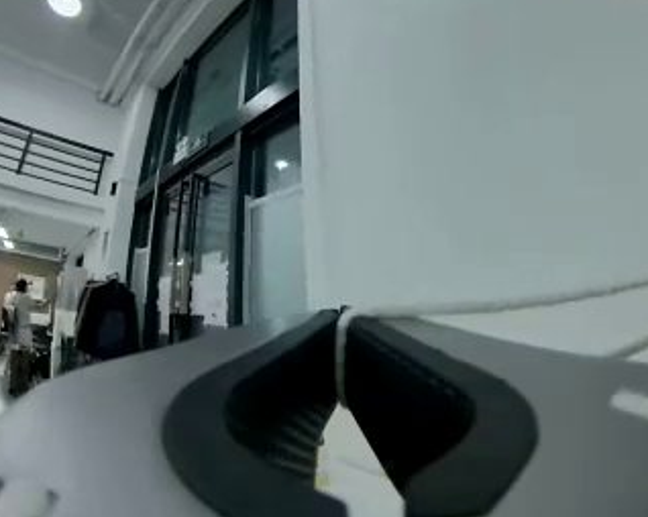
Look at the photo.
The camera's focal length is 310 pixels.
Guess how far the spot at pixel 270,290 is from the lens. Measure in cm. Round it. 199 cm
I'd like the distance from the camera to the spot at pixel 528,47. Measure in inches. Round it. 26 in
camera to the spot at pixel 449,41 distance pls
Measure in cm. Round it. 84 cm
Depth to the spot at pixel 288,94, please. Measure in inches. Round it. 73 in
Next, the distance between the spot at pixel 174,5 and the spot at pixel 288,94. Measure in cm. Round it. 315 cm
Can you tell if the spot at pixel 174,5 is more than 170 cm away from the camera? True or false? True
